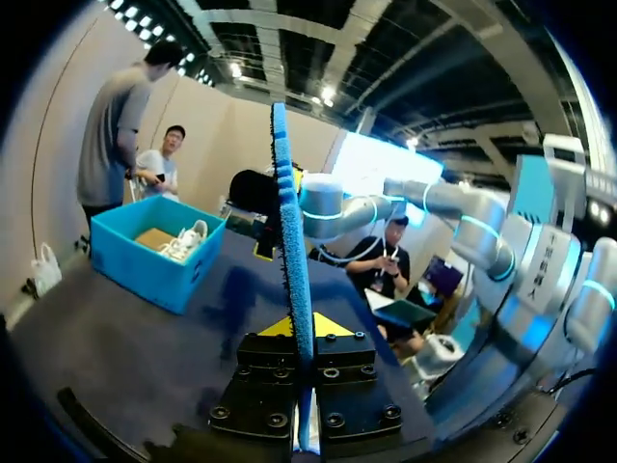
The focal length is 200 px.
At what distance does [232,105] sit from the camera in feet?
6.928

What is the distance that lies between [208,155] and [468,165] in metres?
6.481

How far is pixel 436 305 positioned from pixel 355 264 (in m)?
1.479

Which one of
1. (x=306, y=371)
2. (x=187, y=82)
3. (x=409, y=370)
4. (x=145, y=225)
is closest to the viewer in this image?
(x=306, y=371)

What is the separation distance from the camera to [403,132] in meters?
5.166

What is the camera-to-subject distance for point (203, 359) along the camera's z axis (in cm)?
30.7

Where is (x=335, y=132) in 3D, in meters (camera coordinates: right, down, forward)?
(0.326, -1.192, 2.127)

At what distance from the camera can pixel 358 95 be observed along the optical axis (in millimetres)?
4679

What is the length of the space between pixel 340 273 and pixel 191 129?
2317 mm

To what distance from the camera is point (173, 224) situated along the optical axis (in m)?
0.654

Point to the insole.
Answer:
[292,280]

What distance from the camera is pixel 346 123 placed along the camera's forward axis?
5.661 m

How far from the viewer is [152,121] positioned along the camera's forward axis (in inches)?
58.45

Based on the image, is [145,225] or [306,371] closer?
[306,371]

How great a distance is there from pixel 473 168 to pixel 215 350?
675.8 centimetres

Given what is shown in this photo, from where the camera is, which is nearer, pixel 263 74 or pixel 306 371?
pixel 306 371

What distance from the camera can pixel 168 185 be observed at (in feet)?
4.690

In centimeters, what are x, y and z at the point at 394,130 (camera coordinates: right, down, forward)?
(267.6, -319.9, 519.2)
